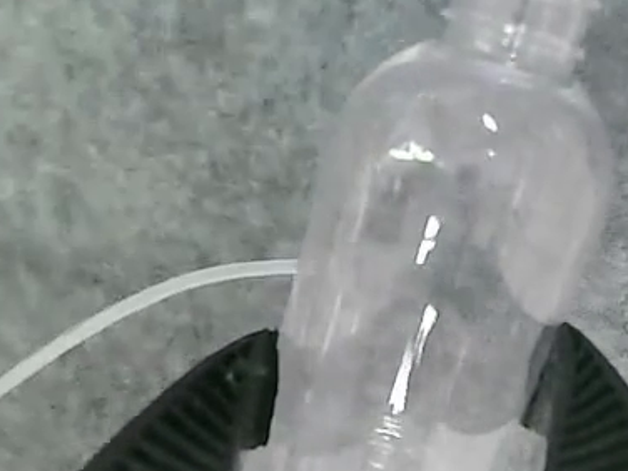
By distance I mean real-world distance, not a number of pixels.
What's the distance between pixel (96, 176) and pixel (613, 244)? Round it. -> 0.11 m
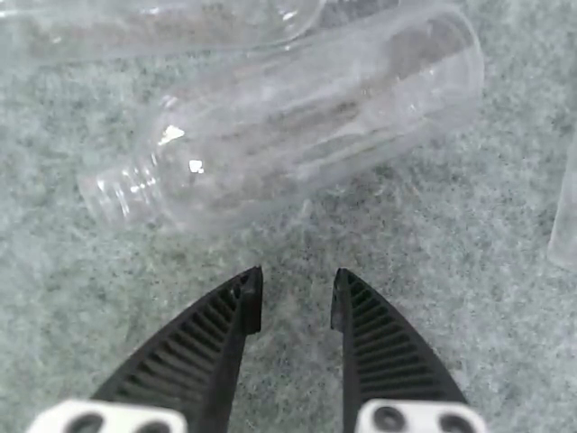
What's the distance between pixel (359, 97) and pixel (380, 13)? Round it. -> 0.03 m
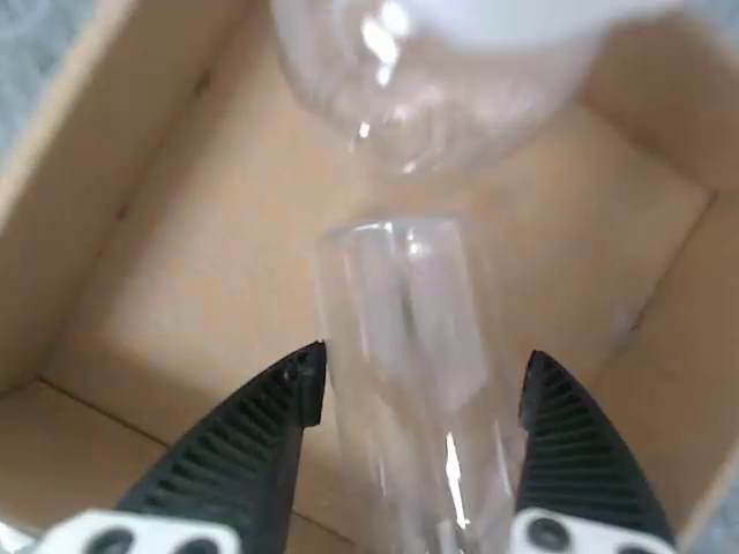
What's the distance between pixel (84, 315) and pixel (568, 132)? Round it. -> 0.18 m
